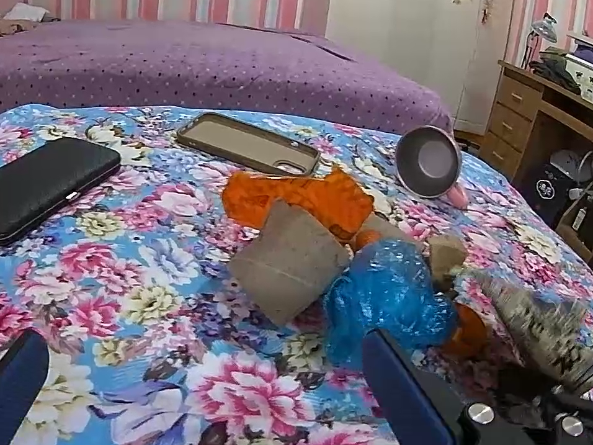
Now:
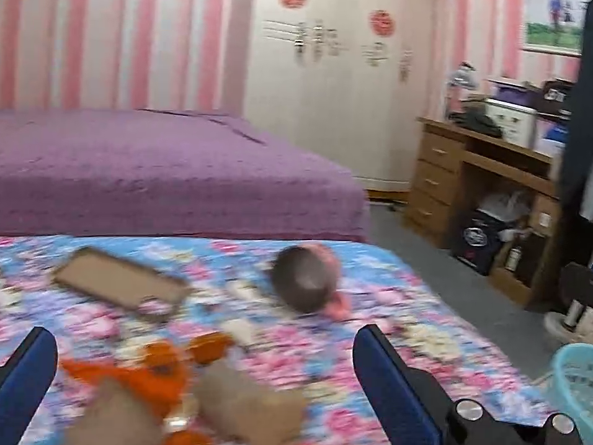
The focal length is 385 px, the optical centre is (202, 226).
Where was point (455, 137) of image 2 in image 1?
[533, 85]
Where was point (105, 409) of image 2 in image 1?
[287, 229]
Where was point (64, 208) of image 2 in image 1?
[156, 102]
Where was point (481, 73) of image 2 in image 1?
[562, 28]
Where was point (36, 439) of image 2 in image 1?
[177, 283]
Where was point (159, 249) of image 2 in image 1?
[283, 122]
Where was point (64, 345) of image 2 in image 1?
[200, 195]
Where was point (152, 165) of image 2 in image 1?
[247, 66]
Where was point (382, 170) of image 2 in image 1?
[459, 109]
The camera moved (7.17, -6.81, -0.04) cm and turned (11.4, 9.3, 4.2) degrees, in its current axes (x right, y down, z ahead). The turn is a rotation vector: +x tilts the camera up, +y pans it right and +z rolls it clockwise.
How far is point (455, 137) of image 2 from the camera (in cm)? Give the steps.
In image 1: (533, 85)
Lens distortion: too large to triangulate
Depth by eye ≈ 184.9 cm
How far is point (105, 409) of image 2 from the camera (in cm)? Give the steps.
In image 1: (287, 229)
Lens distortion: too large to triangulate
Depth by eye ≈ 20.4 cm
